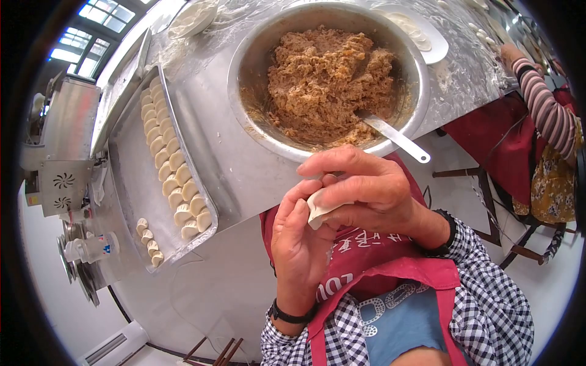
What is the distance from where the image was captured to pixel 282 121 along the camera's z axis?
28.7cm

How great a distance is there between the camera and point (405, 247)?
251 mm

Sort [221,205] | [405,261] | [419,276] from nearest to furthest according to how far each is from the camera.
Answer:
[419,276]
[405,261]
[221,205]

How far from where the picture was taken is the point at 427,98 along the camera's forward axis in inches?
7.42

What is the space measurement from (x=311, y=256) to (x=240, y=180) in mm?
191

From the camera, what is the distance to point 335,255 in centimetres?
28.7

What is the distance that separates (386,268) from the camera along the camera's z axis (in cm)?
17.1

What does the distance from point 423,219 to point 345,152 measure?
0.124m

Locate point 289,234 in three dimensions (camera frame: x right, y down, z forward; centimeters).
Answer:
(-1.4, 4.3, 17.7)

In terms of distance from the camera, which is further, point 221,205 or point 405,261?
point 221,205

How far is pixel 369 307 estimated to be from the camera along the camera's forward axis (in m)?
0.201

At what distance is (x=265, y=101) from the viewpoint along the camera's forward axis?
0.278 m

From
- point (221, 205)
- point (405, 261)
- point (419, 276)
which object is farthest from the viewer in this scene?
point (221, 205)

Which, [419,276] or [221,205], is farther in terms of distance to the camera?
[221,205]

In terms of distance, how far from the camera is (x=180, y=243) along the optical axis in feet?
1.145

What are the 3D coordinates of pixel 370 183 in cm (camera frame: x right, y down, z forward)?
(5.2, -0.5, 14.2)

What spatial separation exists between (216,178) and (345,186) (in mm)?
274

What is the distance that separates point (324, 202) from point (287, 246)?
5.8 cm

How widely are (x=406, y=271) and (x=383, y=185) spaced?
0.102 m

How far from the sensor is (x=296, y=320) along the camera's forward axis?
22.7 centimetres

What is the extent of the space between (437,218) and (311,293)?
18.8cm

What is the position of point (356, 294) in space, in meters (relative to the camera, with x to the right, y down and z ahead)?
(0.072, 0.144, 0.223)
